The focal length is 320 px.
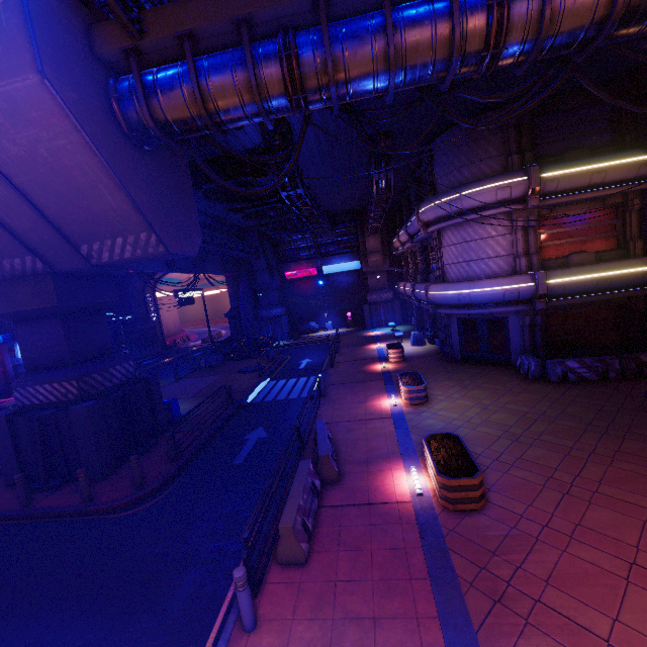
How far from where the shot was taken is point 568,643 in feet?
15.3

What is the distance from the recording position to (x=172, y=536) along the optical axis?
8.33 metres

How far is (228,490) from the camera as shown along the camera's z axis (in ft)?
32.6

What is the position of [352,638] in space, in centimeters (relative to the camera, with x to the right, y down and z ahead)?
(46, 501, 514)

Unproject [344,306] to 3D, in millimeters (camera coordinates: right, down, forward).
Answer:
(2562, -2062, 40000)

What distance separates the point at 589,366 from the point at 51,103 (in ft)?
64.5

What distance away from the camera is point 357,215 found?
33812 mm

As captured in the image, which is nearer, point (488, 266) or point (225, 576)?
point (225, 576)

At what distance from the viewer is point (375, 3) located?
8.17 metres

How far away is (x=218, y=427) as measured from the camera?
582 inches

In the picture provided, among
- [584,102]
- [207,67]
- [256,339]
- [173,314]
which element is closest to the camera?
[207,67]

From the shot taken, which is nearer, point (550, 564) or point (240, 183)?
point (550, 564)

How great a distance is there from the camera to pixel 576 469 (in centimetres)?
827

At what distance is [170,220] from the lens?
426 inches

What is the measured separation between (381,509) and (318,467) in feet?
6.70

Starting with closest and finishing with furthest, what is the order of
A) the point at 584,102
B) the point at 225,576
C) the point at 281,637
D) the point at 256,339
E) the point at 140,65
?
the point at 281,637 → the point at 225,576 → the point at 140,65 → the point at 584,102 → the point at 256,339

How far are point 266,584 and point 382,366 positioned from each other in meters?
15.0

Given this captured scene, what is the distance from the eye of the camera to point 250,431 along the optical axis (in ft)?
46.3

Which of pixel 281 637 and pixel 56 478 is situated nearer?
pixel 281 637

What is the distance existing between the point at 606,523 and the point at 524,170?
1375cm

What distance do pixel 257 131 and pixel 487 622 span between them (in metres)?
17.0

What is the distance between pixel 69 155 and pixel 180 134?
114 inches

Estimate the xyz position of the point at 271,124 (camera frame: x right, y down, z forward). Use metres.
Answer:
(-1.51, -5.78, 9.41)
